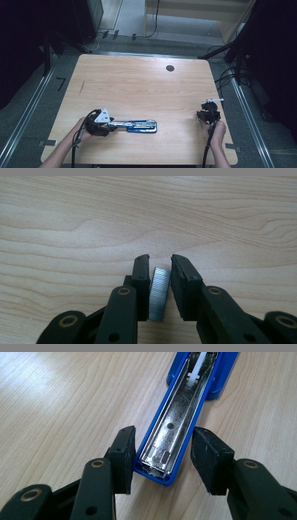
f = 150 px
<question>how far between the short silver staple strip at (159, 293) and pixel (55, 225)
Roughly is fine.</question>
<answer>10 cm</answer>
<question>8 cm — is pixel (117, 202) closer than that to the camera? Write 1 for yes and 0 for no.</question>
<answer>0</answer>
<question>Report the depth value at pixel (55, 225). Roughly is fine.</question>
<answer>12 cm</answer>
